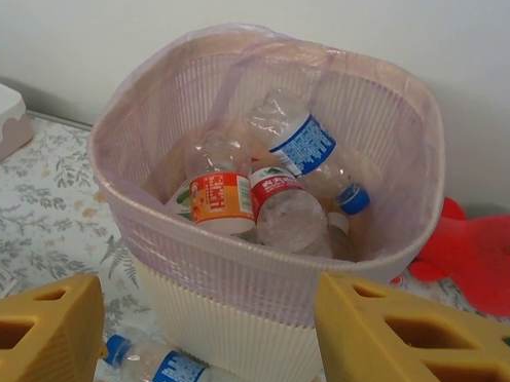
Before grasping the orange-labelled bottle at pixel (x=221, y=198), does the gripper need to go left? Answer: Nope
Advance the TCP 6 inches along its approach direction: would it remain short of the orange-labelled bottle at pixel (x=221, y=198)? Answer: Yep
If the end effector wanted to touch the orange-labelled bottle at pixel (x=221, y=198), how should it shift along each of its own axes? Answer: Right 0.5 inches, down 4.9 inches, forward 8.9 inches
